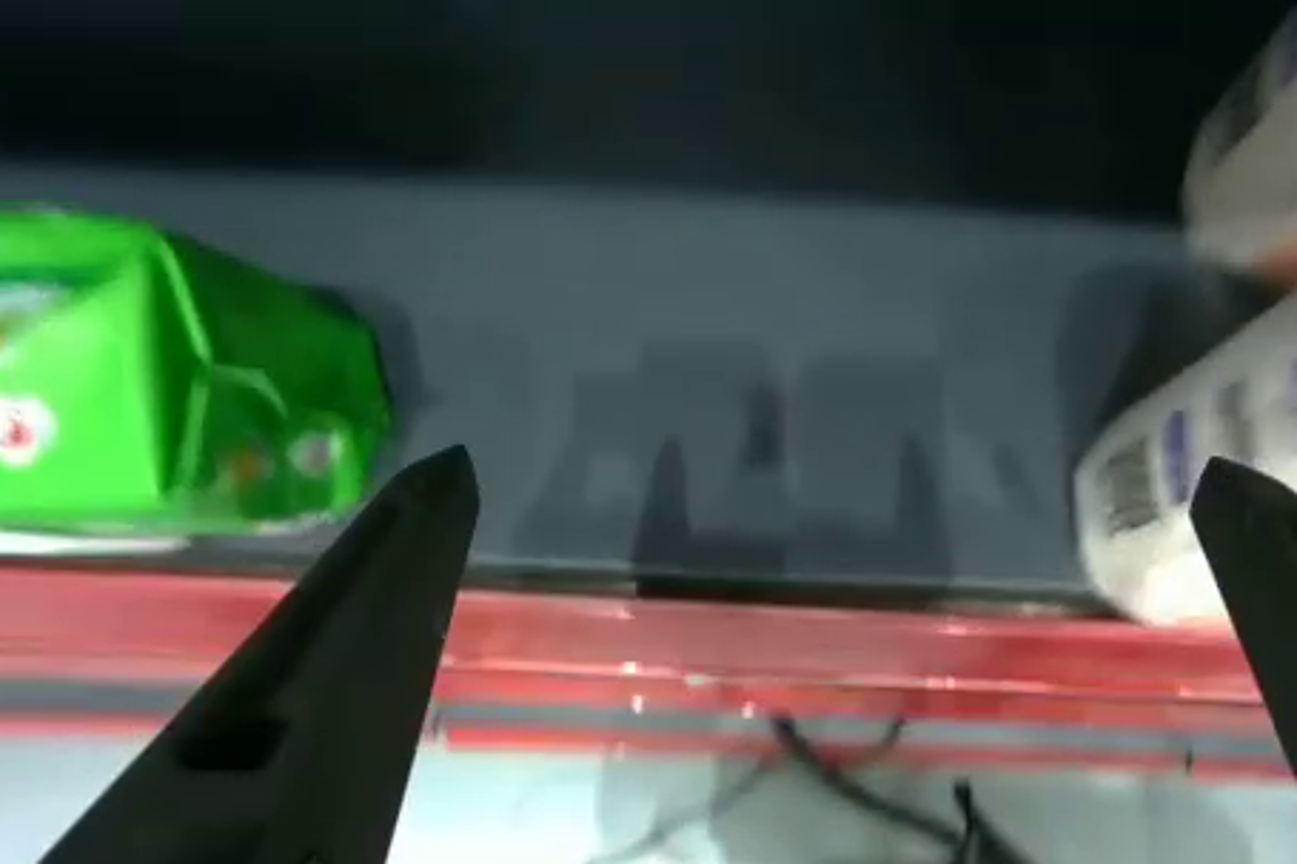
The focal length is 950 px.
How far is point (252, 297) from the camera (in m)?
0.217
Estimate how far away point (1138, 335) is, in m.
0.325
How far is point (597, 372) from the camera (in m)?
0.305
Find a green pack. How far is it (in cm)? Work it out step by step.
Pixel: (118, 386)
Opposite edges: (125, 220), (125, 531)
Span in the image = 531 − 220 = 311 px
Actual span ≈ 6.4 cm
Depth = focal length × actual span / span in the image = 950 × 6.4 / 311 = 19.5 cm
